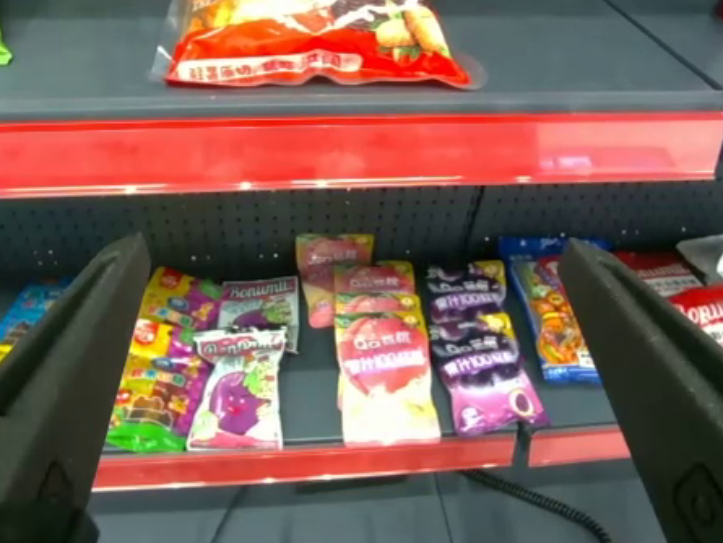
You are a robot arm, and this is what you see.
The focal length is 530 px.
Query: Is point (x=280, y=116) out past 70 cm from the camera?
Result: No
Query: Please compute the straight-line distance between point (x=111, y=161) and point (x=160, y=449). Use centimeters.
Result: 38.7 cm
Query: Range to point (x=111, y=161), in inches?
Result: 11.4 in
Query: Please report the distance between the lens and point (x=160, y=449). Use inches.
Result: 22.3 in
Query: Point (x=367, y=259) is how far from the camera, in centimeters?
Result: 79.6 cm
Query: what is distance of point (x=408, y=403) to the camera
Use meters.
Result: 0.633 m
